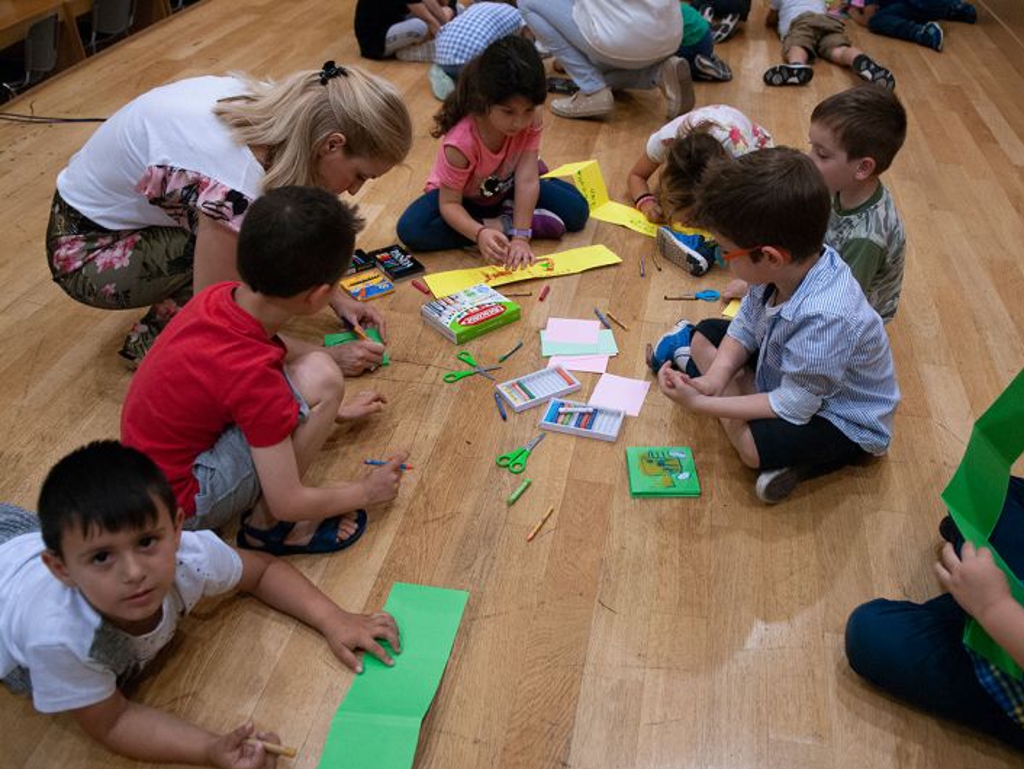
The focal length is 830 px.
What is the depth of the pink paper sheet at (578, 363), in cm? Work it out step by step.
Edges: (548, 360), (607, 365)
True size ~ 14.1 cm
Apparent size = sqrt((607 - 548)**2 + (365 - 360)**2) = 59 px
Depth = focal length * true size / apparent size = 830 * 14.1 / 59 = 198.4 cm
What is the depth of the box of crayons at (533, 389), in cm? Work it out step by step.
Edges: (502, 399), (573, 375)
True size ~ 17.0 cm
Apparent size = sqrt((573 - 502)**2 + (399 - 375)**2) = 75 px
Depth = focal length * true size / apparent size = 830 * 17.0 / 75 = 188.1 cm
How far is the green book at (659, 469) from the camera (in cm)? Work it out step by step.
Edges: (626, 471), (697, 471)
True size ~ 14.3 cm
Apparent size = 697 - 626 = 71 px
Depth = focal length * true size / apparent size = 830 * 14.3 / 71 = 167.2 cm
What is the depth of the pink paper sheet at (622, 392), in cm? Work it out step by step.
Edges: (594, 386), (644, 400)
True size ~ 11.9 cm
Apparent size = sqrt((644 - 594)**2 + (400 - 386)**2) = 52 px
Depth = focal length * true size / apparent size = 830 * 11.9 / 52 = 189.9 cm
